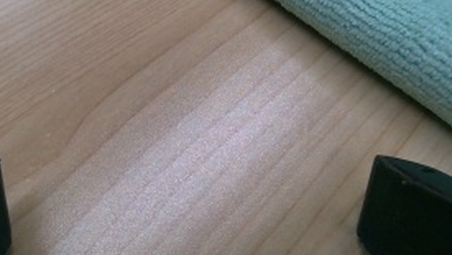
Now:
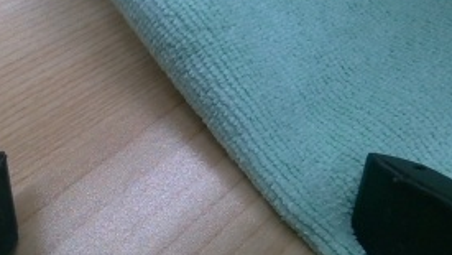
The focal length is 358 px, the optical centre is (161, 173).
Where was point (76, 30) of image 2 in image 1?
out of view
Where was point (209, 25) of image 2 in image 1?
out of view
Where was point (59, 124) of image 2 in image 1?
[139, 15]
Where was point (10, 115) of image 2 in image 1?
[96, 10]
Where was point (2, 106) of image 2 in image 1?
[88, 3]
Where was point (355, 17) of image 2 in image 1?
out of view
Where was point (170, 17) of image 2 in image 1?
out of view
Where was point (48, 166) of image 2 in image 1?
[134, 46]
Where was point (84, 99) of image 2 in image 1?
out of view
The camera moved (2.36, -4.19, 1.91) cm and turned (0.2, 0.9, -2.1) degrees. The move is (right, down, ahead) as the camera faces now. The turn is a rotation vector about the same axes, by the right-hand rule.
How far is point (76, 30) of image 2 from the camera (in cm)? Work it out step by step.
Match in image 1: out of view, so can't triangulate
Estimated depth ≈ 12.5 cm
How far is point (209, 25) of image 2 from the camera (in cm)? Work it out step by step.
Match in image 1: out of view, so can't triangulate
Estimated depth ≈ 10.1 cm
